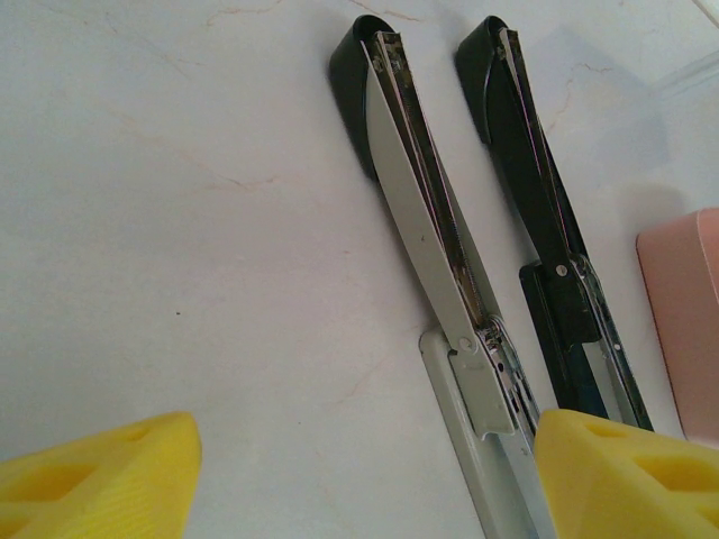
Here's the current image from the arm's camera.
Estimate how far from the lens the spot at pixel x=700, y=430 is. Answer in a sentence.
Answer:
The distance from the camera to the spot at pixel x=700, y=430 is 312 millimetres.
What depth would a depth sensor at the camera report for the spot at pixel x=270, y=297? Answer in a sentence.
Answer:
The spot at pixel x=270, y=297 is at a depth of 162 millimetres.
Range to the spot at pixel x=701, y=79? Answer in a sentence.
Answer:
From where the picture was taken, the spot at pixel x=701, y=79 is about 520 millimetres away.
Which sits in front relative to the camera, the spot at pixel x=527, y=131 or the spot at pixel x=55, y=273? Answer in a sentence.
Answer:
Of the two, the spot at pixel x=527, y=131 and the spot at pixel x=55, y=273, the one nearest the camera is the spot at pixel x=55, y=273.
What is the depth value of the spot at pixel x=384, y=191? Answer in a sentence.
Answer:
As far as I can tell, the spot at pixel x=384, y=191 is 195 millimetres from the camera.
